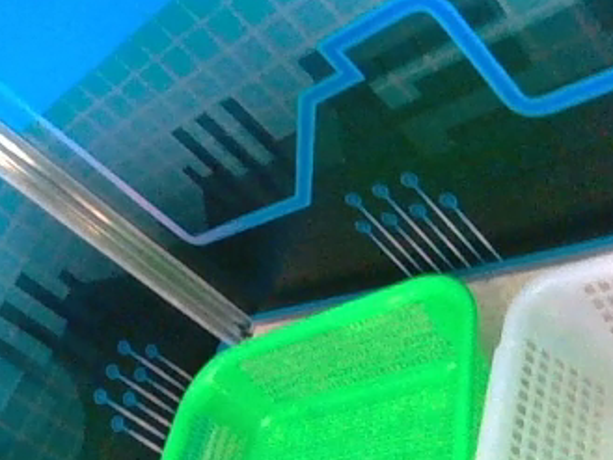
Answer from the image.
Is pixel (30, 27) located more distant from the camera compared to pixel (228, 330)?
No.
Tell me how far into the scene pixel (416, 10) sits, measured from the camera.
58.2 cm.
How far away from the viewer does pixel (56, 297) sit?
89.4 cm.
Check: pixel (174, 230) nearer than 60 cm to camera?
No.
